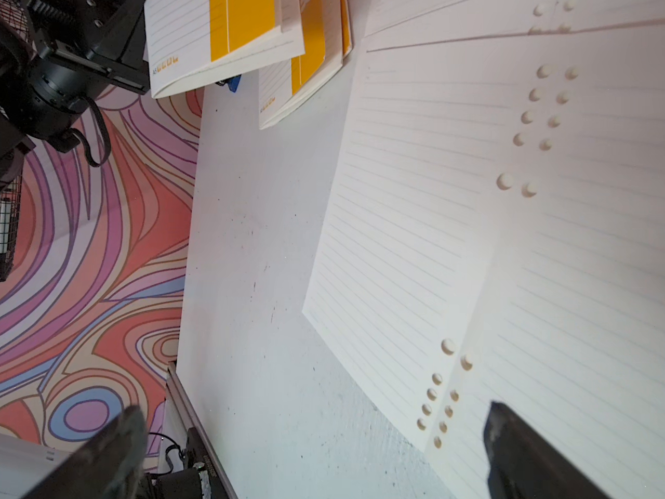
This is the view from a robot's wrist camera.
Depth-wise, along the approach, the page at <651, 337> lies in front of the fingers by 4 cm.
Depth-wise, along the approach, the notebook at <221, 8> lies in front of the fingers by 22 cm.
The side of the gripper that the page at <651, 337> is on is the right.
The lateral offset of the notebook at <221, 8> from the gripper fingertips is 7 cm left.
